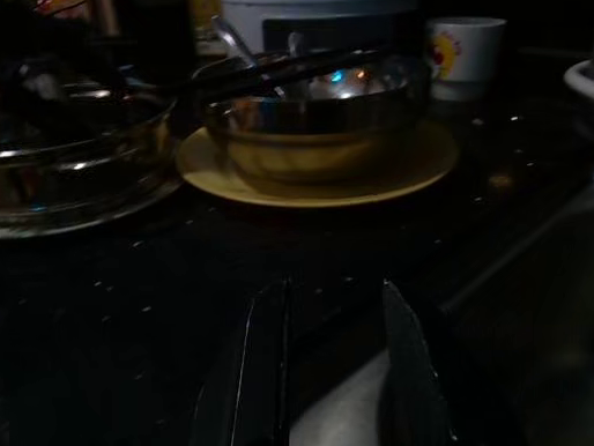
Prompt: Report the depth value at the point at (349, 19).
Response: roughly 49.1cm

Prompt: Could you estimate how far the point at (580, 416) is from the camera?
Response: roughly 40.9cm

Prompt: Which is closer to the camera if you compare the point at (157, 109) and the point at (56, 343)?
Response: the point at (56, 343)

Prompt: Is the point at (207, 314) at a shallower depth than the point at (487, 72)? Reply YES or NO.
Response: YES

